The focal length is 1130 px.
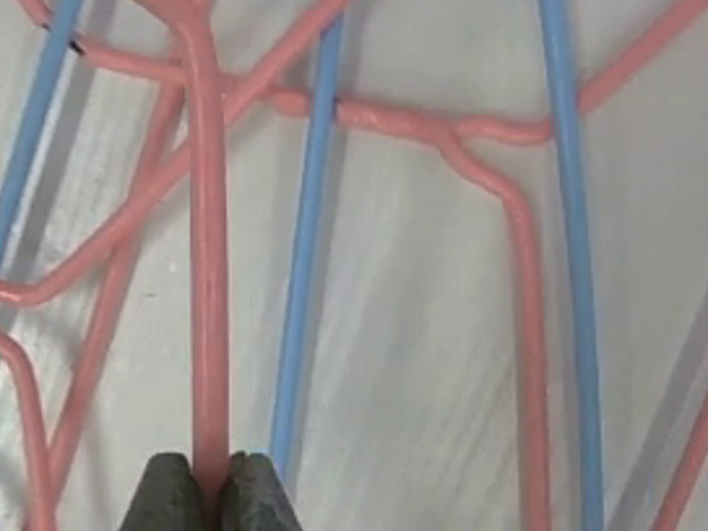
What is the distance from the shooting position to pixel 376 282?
21.1 cm

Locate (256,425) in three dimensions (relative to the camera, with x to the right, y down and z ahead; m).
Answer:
(-0.019, 0.031, 0.212)

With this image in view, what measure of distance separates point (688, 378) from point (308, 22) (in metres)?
0.095

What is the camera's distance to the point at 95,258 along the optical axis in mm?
208

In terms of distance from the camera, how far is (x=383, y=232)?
21.1 cm

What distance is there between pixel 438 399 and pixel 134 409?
0.058 metres

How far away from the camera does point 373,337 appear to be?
0.212 metres

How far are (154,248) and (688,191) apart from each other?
0.097m

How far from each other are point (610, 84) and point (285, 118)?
0.058 m

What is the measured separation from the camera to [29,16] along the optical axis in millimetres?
209

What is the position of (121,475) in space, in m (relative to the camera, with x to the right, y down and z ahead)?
(-0.045, 0.041, 0.213)

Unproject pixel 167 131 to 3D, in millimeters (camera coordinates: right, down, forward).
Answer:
(-35, -25, 209)

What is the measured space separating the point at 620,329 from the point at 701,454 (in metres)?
0.028

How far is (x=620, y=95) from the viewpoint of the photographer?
210mm

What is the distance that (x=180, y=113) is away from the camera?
20.9 centimetres

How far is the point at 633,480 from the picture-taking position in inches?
8.39

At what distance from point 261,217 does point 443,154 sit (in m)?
0.035

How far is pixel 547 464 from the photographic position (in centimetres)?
21.2
